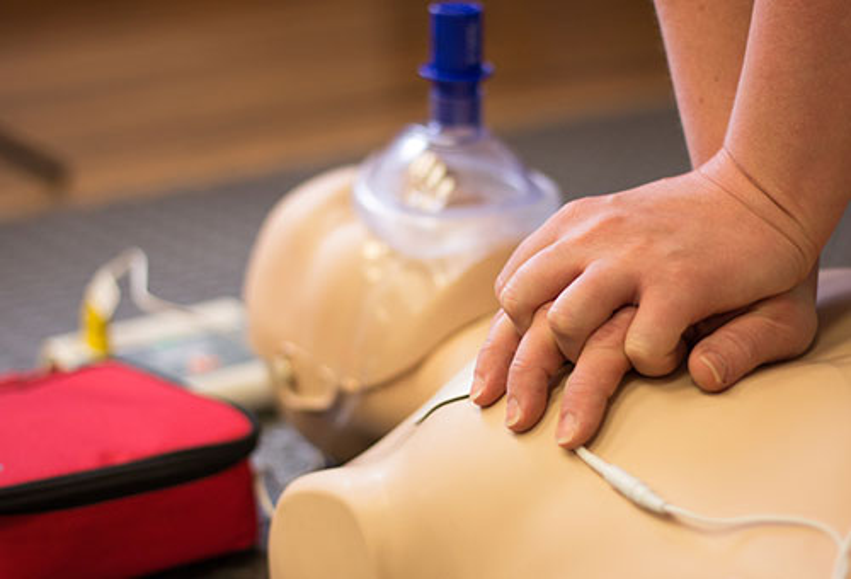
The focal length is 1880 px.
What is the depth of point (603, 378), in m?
0.93
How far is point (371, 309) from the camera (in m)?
1.26
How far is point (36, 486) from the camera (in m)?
1.14
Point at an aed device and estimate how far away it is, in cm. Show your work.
Pixel: (164, 338)
Edge pixels: (82, 310), (266, 370)
Apparent span = sqrt((266 - 82)^2 + (370 - 310)^2) = 194 px
True span: about 16.0 cm
Depth = focal length * true span / apparent span = 1880 * 16.0 / 194 = 155.1 cm
